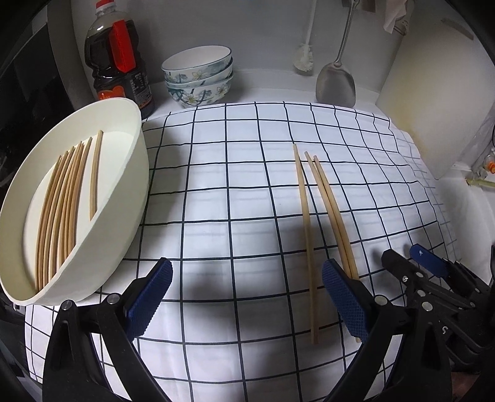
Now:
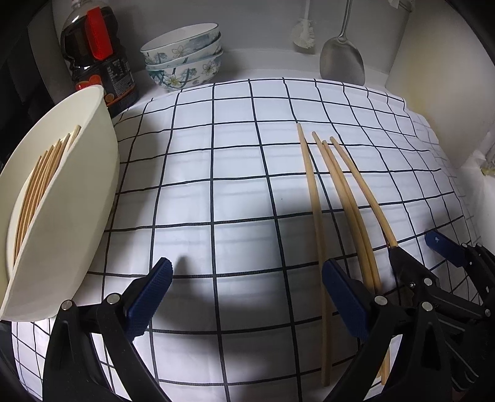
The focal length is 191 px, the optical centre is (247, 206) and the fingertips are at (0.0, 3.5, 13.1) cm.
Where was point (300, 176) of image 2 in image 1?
[294, 187]
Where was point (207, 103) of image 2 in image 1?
[220, 122]
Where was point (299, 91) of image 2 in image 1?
[297, 115]
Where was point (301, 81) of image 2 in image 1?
[299, 105]
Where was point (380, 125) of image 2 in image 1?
[364, 143]
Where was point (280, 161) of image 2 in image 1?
[279, 175]
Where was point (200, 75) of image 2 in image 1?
[214, 96]
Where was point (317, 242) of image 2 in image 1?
[305, 235]
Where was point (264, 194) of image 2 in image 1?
[267, 200]
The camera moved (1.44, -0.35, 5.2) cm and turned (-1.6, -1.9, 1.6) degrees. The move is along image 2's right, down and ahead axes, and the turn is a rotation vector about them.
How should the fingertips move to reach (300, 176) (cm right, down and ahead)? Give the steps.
Same point in image 1: (294, 187)
Lens distortion: small
With the camera's turn undone = (294, 187) rotated by (1.6, 1.9, -1.6) degrees = (300, 180)
Parallax in y = 180 - 176 = 4 px, too small to triangulate
Depth by eye ≈ 16.1 cm
Right of the camera ≈ 4.6 cm
Down from the camera ≈ -2.7 cm
From the fingertips = (right, down, depth) - fingertips = (4.6, -2.7, 16.1) - (0.0, 3.5, 13.1) = (4.6, -6.2, 3.0) cm
Between the fingers? no
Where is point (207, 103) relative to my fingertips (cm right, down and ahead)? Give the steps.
Same point in image 1: (220, 122)
Lens distortion: too large to triangulate
Depth by eye ≈ 20.1 cm
Right of the camera ≈ -4.9 cm
Down from the camera ≈ -12.5 cm
From the fingertips = (right, down, depth) - fingertips = (-4.9, -12.5, 20.1) - (0.0, 3.5, 13.1) = (-4.9, -16.0, 7.0) cm
Between the fingers? no
